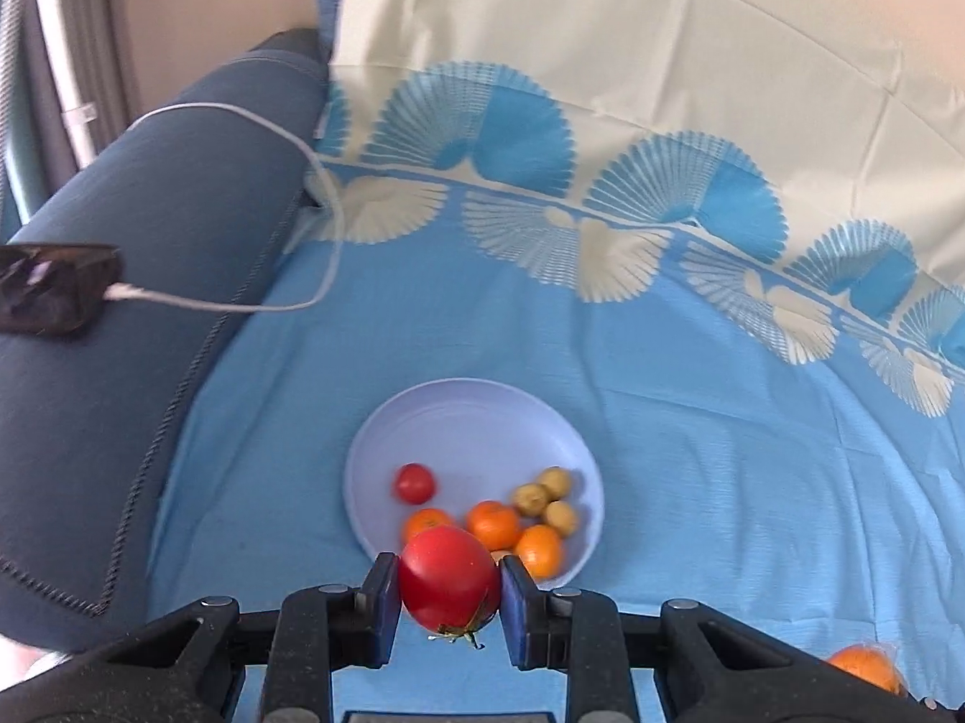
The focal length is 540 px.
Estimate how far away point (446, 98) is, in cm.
52.7
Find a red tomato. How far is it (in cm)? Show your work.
Pixel: (449, 578)
Opposite edges: (418, 622), (479, 541)
Size in the image = sqrt((479 - 418)^2 + (622 - 541)^2) = 101 px
True size ≈ 2.5 cm
Distance = focal length * true size / size in the image = 540 * 2.5 / 101 = 13.4 cm
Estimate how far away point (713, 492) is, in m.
0.43
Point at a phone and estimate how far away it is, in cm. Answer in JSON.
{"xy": [45, 289], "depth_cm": 25.3}
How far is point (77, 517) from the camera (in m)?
0.26
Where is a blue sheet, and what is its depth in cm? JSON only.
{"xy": [788, 497], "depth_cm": 44.1}
